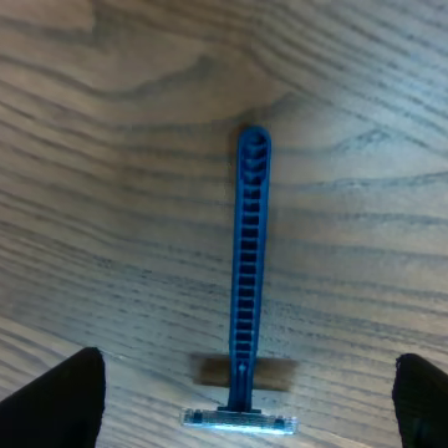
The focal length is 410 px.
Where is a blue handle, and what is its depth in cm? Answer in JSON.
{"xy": [255, 138], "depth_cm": 13.4}
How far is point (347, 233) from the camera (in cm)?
14.8
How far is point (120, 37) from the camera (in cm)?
13.2
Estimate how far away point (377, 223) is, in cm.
14.6
